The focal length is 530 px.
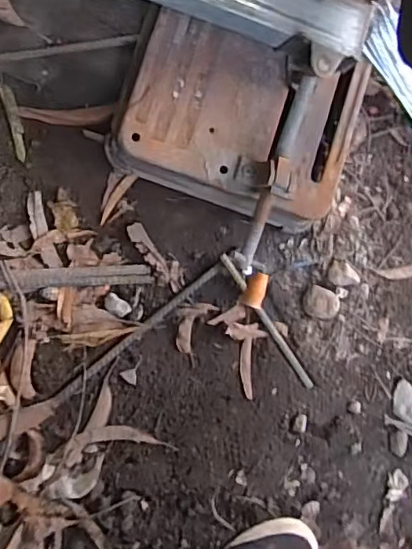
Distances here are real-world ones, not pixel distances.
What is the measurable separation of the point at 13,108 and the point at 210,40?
0.254 metres

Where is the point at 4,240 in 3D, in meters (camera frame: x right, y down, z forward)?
(-0.244, -0.042, 0.637)

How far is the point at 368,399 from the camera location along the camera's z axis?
71.5cm

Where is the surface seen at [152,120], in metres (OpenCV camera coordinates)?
(-0.060, -0.173, 0.578)

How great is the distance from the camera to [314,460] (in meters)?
0.711

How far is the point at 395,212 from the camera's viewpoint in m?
0.723

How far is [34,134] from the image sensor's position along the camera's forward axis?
64.0 cm

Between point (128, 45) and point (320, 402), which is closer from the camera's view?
point (128, 45)

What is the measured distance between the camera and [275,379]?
2.288ft

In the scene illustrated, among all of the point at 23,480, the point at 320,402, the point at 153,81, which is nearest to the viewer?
the point at 153,81

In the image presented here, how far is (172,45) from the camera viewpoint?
0.577 meters

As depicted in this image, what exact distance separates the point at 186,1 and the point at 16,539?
627 mm

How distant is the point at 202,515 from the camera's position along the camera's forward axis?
26.93 inches

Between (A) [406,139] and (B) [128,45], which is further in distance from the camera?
(A) [406,139]

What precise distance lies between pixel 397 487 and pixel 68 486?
16.54 inches

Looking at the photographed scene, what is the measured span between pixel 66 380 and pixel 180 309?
16.2 cm

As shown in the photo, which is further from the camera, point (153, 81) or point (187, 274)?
point (187, 274)

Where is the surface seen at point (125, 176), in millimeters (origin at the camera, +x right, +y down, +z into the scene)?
(-102, -123, 655)

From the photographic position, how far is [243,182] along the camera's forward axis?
59.6 cm

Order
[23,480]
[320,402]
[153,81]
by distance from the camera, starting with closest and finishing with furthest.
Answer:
[153,81] → [23,480] → [320,402]

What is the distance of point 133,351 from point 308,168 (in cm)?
31.0

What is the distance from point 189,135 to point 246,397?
339 mm

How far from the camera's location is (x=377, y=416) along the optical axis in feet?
2.348
